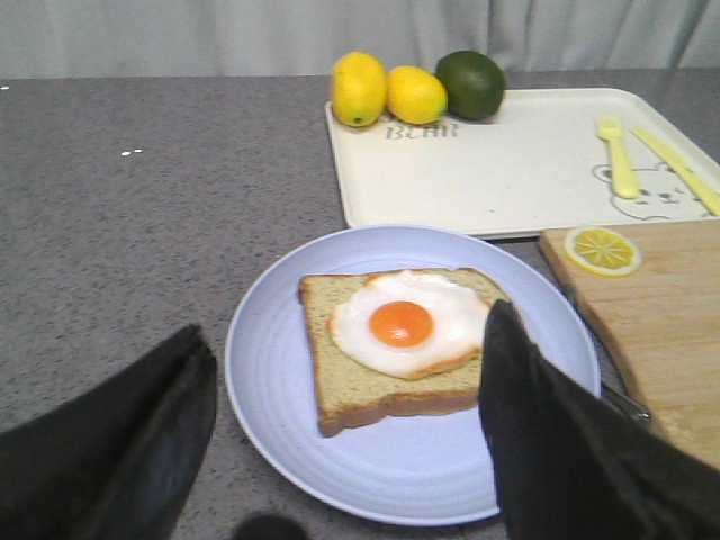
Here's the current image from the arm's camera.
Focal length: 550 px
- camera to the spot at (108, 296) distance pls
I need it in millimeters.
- 399 millimeters
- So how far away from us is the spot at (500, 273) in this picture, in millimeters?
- 401 millimeters
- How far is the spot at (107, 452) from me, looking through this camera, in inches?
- 2.8 inches
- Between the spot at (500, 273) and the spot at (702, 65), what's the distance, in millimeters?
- 601 millimeters
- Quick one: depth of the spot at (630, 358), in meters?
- 0.353 meters
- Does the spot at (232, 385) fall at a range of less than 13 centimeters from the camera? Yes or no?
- No
